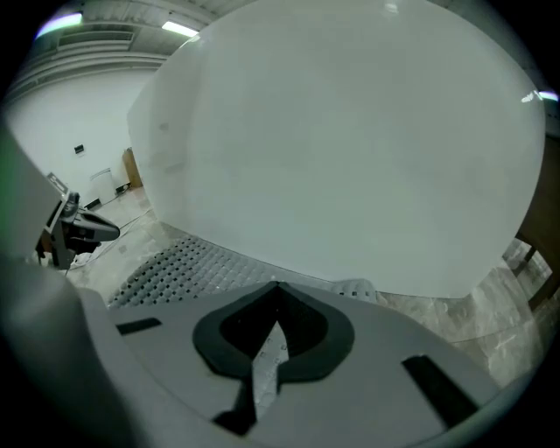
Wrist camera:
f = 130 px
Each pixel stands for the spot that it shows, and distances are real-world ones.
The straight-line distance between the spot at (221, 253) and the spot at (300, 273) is 23.8 cm.
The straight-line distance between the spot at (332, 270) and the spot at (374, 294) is 11.9 cm.
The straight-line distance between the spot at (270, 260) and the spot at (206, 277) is 17.7 cm.
